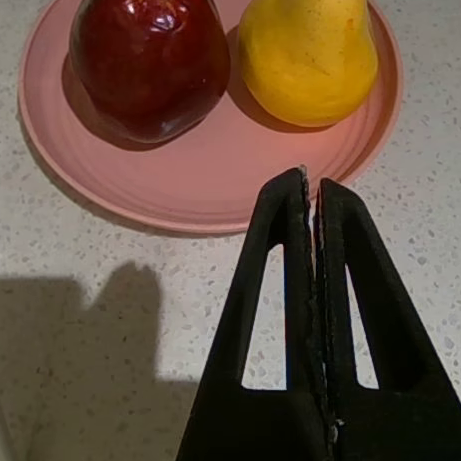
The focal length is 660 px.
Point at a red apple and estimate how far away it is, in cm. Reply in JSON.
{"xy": [147, 44], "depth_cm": 27.4}
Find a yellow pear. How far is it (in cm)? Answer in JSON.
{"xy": [307, 44], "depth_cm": 29.3}
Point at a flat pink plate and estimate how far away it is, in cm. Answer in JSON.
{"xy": [198, 184], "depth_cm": 32.6}
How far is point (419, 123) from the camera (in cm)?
35.7
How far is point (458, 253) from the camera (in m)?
0.320
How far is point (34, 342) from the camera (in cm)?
28.9
